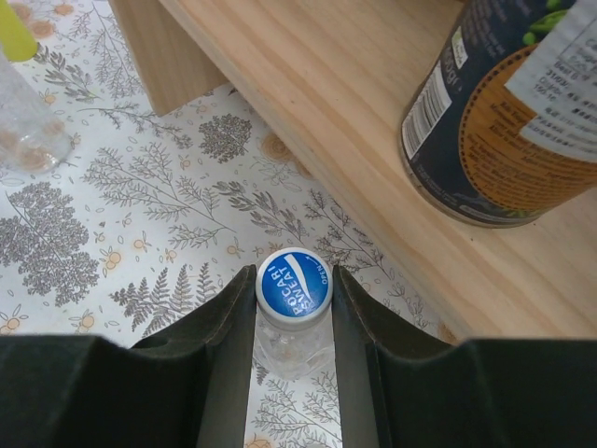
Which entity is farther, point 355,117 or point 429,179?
point 355,117

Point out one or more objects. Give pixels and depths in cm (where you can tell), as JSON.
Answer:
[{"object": "cap", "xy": [293, 287], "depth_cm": 12.7}, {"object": "slim bottle", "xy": [293, 348]}]

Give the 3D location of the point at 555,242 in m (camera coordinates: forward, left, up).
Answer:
(0.148, -0.105, -0.006)

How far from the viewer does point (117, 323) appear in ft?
1.05

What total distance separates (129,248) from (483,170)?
31.9cm

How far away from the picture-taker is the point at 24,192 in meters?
0.35

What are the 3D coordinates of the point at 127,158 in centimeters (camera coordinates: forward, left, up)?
(37.9, 17.8, 7.3)

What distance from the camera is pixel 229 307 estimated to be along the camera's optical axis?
0.10m

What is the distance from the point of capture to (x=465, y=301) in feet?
0.45

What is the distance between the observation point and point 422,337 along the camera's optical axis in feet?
0.26

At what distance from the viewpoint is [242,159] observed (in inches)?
15.45

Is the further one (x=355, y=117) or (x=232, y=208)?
(x=232, y=208)

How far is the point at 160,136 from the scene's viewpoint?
1.288 feet

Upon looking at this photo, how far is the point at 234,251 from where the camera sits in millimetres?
355

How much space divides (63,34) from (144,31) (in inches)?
7.94

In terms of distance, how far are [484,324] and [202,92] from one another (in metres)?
0.38

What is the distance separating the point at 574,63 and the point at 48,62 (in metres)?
0.50

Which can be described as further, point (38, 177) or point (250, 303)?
point (38, 177)
